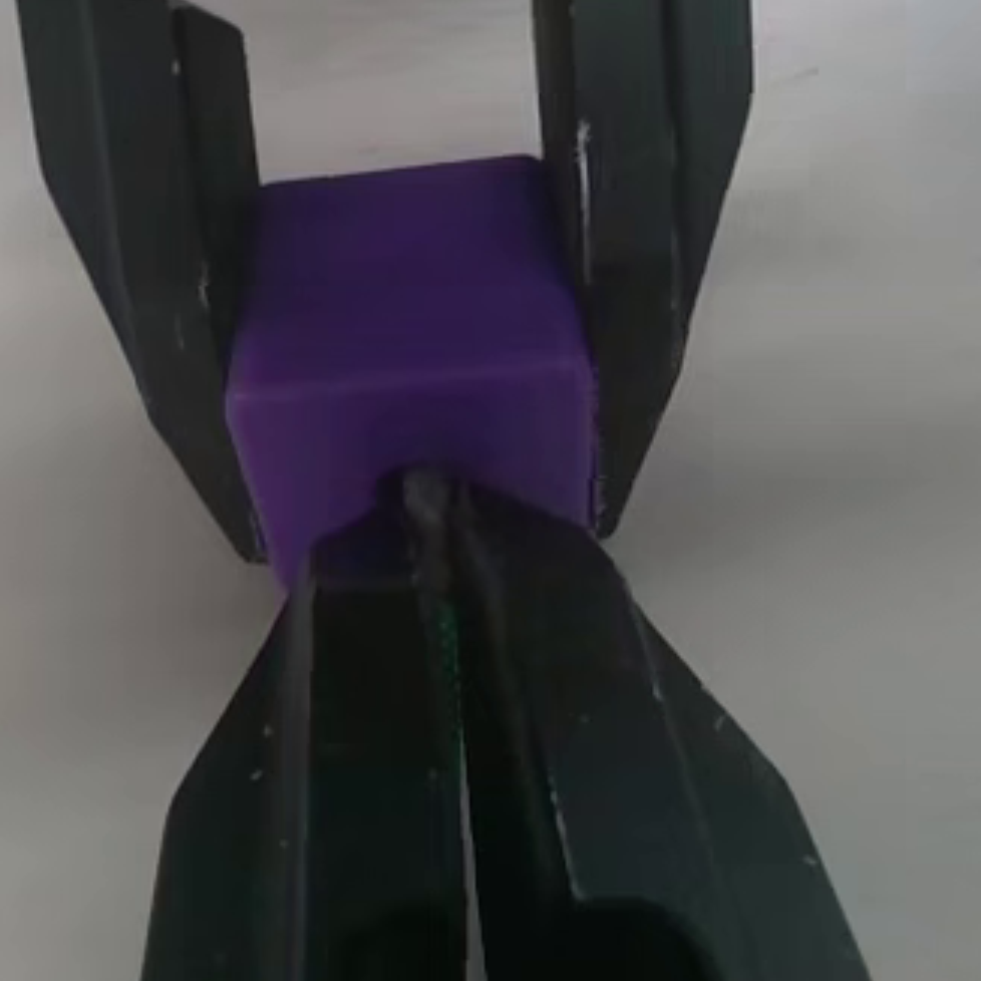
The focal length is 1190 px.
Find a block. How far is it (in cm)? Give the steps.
Location: (410, 326)
Edges: (225, 394), (579, 323)
Span in the image = sqrt((579 - 225)^2 + (394 - 323)^2) = 361 px
Actual span ≈ 2.8 cm
Depth = focal length * actual span / span in the image = 1190 * 2.8 / 361 = 9.2 cm
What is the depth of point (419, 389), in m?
0.09
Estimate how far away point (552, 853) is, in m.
0.06
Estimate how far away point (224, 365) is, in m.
0.10
